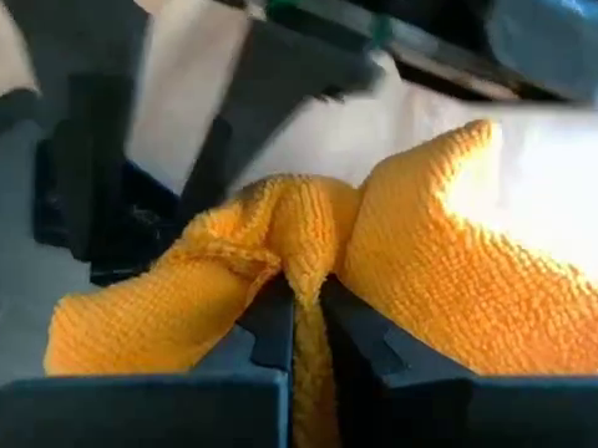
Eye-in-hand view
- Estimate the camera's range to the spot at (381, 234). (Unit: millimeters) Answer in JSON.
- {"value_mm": 107}
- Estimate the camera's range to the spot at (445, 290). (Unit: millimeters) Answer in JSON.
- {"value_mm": 102}
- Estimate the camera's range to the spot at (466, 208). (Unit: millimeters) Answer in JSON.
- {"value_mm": 107}
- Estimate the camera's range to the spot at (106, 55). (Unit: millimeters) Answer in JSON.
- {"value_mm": 90}
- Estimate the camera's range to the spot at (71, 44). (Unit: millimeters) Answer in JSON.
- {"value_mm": 86}
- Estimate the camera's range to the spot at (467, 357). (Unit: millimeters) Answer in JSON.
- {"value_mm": 99}
